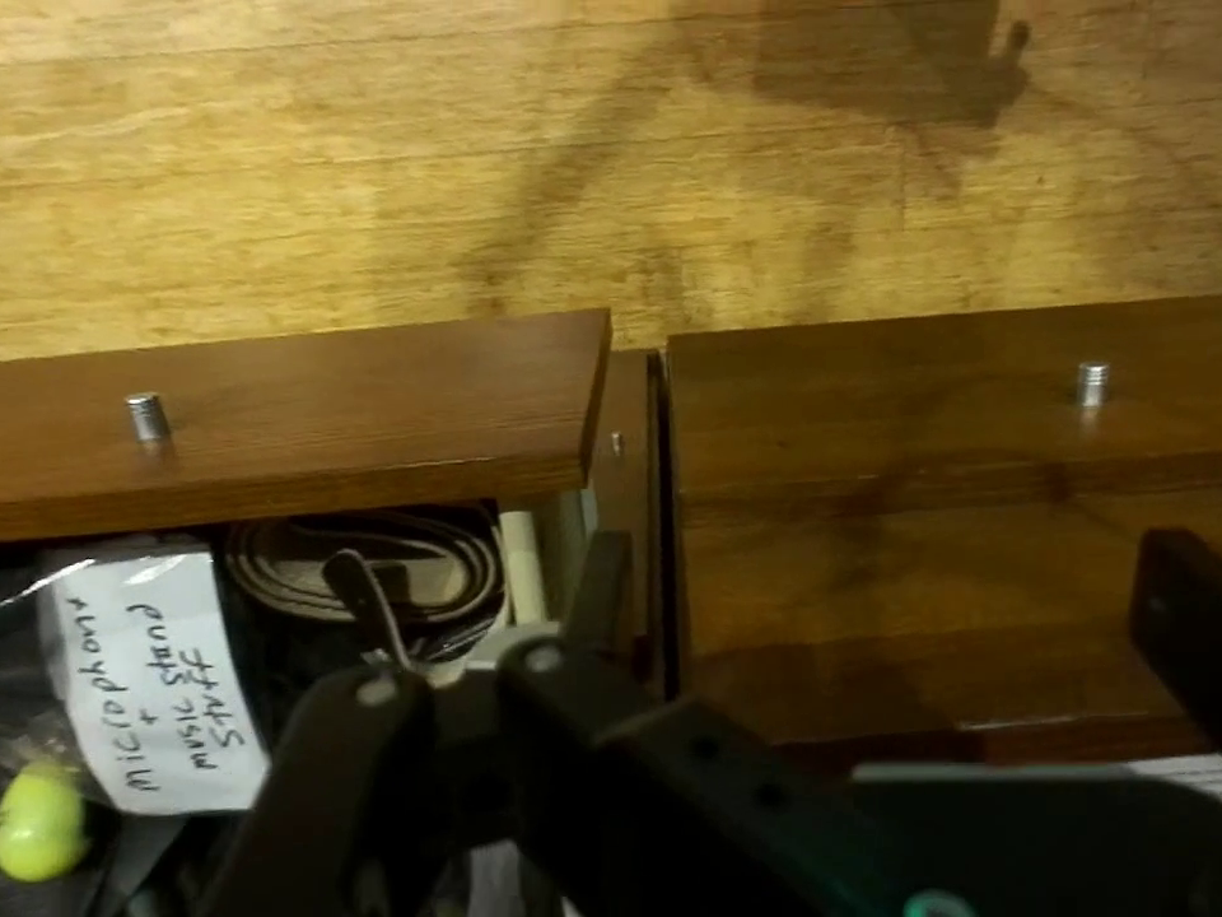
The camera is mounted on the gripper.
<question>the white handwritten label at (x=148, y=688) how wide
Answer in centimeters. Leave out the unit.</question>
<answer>7.5</answer>
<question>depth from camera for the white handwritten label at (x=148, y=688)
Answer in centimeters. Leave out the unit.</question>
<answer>38.4</answer>
